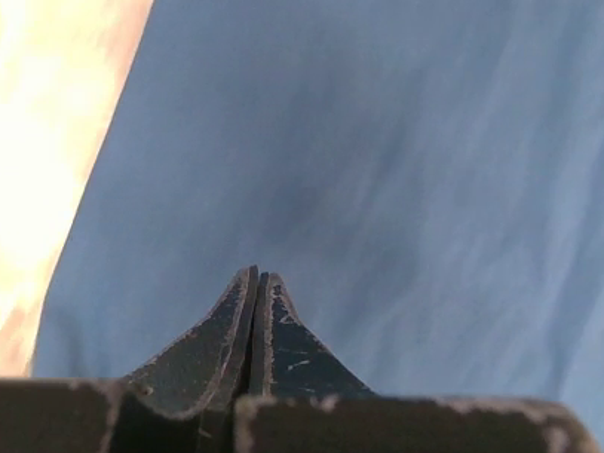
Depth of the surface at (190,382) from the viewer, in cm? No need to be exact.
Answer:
8 cm
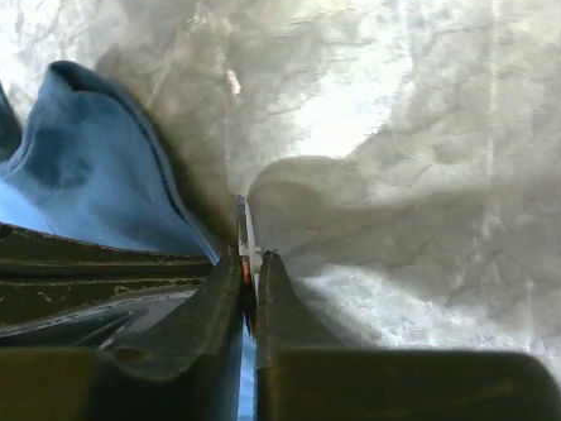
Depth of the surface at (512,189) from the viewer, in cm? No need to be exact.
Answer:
11 cm
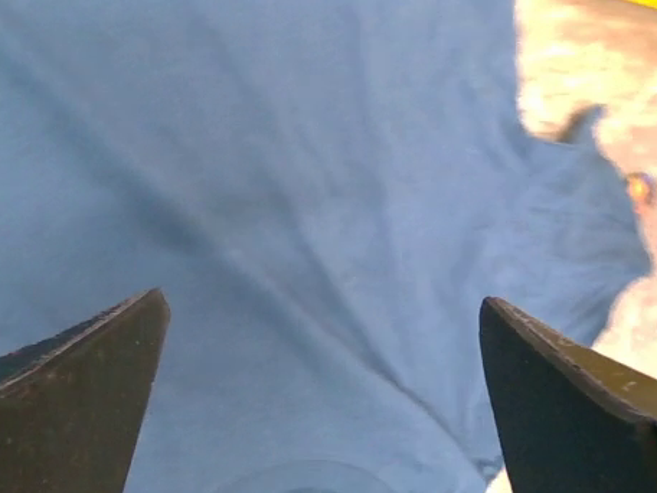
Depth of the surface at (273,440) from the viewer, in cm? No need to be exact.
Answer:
32 cm
